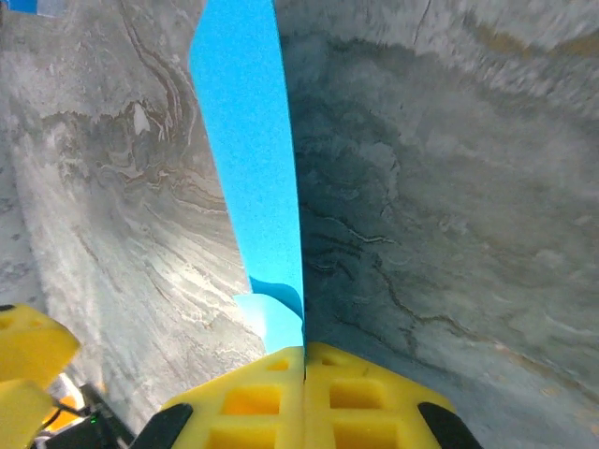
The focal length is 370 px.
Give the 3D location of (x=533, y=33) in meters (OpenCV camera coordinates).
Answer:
(0.049, -0.040, 0.076)

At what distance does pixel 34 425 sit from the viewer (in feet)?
0.394

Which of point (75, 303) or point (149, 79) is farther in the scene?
point (75, 303)

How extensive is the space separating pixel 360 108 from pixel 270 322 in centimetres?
9.6

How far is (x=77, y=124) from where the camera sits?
304 millimetres

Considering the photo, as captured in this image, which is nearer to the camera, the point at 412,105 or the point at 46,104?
the point at 412,105

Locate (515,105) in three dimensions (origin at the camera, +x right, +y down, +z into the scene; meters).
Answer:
(0.048, -0.027, 0.081)

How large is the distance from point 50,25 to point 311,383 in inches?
14.46

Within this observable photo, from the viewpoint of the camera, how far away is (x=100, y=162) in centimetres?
28.0

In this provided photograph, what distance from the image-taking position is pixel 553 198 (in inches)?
3.13

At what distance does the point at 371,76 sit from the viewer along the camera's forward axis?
0.342ft

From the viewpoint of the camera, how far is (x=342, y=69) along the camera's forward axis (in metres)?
0.111

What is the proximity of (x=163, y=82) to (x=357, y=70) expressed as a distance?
0.123 metres

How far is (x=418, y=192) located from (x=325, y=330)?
0.067 metres

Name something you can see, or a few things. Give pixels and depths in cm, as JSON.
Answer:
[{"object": "paper", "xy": [248, 168], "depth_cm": 14.5}]

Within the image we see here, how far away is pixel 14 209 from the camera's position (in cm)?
63.2

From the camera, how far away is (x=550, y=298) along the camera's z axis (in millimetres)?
84

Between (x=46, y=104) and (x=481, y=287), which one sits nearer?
(x=481, y=287)
